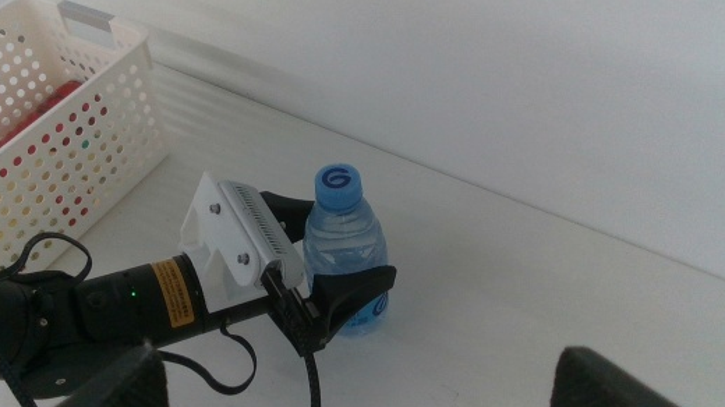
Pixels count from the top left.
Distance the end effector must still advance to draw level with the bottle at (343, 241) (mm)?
Close to 308mm.
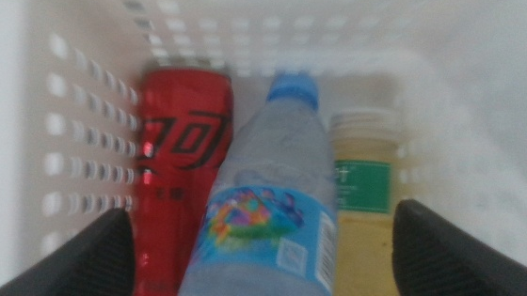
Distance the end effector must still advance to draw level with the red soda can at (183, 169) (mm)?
Close to 122mm.
